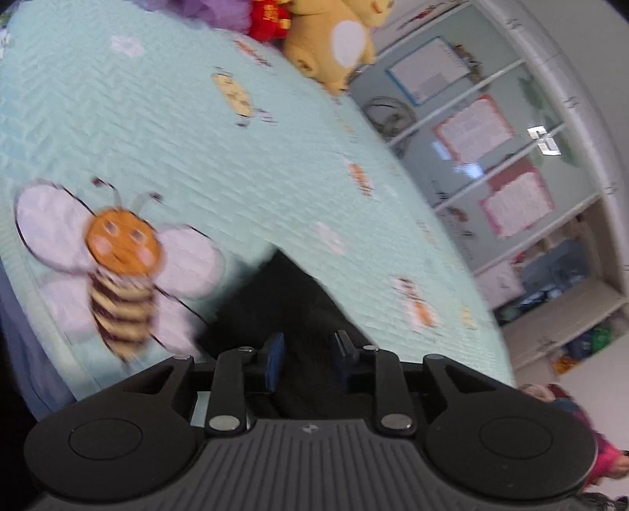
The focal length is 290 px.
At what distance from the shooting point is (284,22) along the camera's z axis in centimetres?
68.9

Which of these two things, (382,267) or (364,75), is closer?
(382,267)

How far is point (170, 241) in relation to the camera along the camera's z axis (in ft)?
0.58

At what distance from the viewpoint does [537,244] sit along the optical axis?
223.7 cm

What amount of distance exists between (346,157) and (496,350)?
1.15m

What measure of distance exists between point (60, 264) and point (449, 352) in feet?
2.05

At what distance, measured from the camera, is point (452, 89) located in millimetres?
1910

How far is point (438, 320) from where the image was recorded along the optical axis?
58.3 cm

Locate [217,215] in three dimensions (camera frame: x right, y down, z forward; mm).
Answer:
(-75, -42, 227)

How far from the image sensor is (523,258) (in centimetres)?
224.5

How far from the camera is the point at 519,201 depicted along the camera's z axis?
2000mm

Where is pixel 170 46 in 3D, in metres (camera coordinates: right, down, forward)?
(-0.198, -0.314, 0.293)

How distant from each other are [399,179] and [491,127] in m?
1.59

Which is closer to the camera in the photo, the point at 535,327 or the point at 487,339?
the point at 487,339

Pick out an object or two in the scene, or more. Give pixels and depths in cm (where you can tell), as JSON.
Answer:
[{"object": "pale green bee-print quilt", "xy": [196, 130], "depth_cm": 26.0}, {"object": "black garment", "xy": [291, 298]}]

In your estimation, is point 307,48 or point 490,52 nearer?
point 307,48

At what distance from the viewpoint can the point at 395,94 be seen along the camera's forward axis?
2.11 metres

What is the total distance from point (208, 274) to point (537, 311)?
152.85 inches
